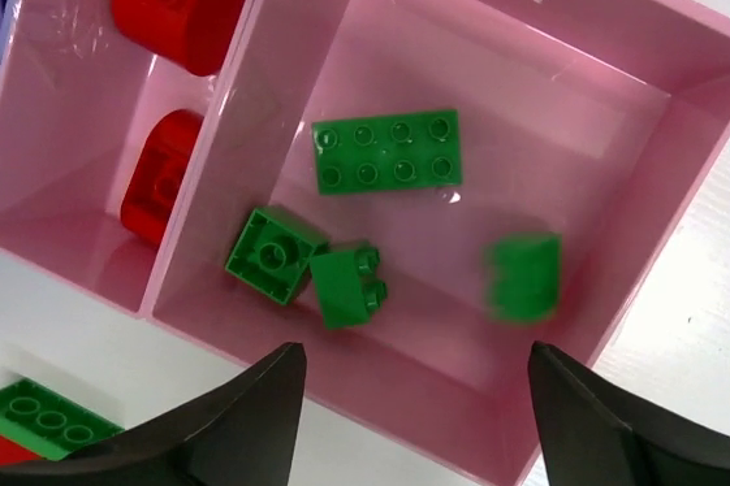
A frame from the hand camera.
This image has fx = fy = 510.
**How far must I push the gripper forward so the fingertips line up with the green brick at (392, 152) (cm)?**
10.3 cm

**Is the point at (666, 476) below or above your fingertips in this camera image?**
below

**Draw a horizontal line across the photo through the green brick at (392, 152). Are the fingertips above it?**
no

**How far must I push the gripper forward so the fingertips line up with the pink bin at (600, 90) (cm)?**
11.8 cm

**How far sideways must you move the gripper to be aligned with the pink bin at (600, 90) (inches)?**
right by 3.0 in

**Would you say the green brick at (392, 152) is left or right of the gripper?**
left

